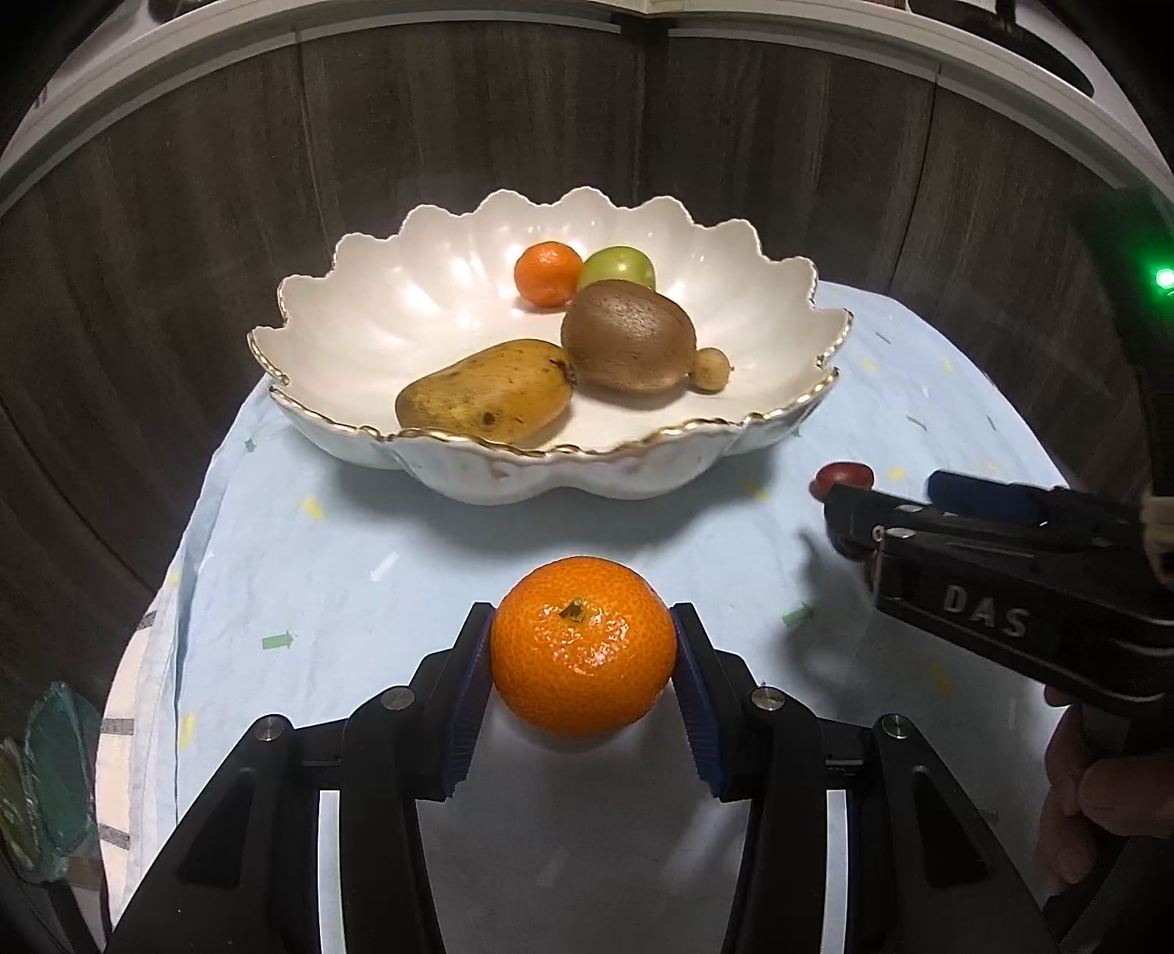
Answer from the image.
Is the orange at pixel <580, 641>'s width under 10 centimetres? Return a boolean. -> True
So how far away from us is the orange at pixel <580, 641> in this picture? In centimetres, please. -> Looking through the camera, the orange at pixel <580, 641> is about 9.2 centimetres away.
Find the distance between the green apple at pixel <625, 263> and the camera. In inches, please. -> The distance between the lens and the green apple at pixel <625, 263> is 9.0 inches.
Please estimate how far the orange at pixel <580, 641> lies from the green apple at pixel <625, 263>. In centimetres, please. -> A string stretched from the orange at pixel <580, 641> to the green apple at pixel <625, 263> would measure 21.3 centimetres.
